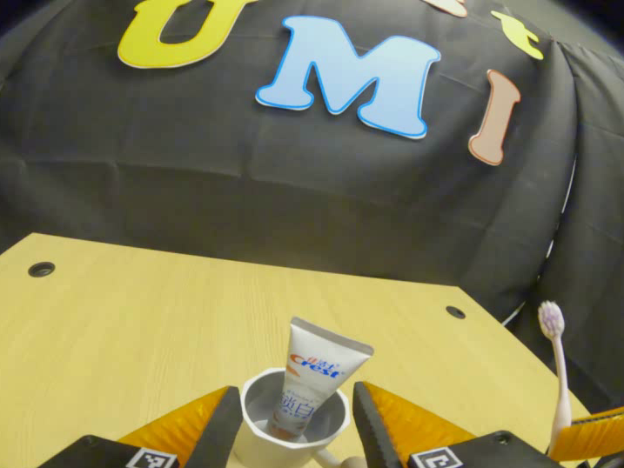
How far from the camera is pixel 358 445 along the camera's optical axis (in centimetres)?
21.0

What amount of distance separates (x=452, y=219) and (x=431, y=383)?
490mm

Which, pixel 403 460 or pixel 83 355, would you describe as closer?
pixel 403 460

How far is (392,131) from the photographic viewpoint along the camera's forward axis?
0.580m

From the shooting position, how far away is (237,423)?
0.109 m

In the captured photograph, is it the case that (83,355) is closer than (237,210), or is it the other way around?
(83,355)

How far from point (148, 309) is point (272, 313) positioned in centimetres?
19.7

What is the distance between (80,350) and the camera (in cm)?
21.6

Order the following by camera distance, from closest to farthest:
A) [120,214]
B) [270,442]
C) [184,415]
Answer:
[184,415]
[270,442]
[120,214]

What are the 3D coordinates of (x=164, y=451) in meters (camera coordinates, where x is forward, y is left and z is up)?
(0.059, 0.053, -0.087)

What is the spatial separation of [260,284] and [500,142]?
0.763 meters

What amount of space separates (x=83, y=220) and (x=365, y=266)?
73.5 cm

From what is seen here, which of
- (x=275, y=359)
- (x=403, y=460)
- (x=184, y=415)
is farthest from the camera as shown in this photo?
(x=275, y=359)

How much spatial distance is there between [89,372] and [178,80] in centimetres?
61.9

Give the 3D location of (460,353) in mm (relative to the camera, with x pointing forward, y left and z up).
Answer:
(427, -287, -247)

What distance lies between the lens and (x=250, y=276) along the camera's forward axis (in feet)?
1.728

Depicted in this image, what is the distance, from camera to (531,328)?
2.065 feet

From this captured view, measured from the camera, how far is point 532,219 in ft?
2.136

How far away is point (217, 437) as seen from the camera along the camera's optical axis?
0.080m

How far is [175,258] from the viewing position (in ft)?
1.677

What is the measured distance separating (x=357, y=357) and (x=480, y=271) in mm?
779

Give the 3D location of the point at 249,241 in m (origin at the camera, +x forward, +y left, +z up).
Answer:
(0.616, 0.141, -0.017)

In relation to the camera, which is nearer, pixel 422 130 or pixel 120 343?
pixel 120 343
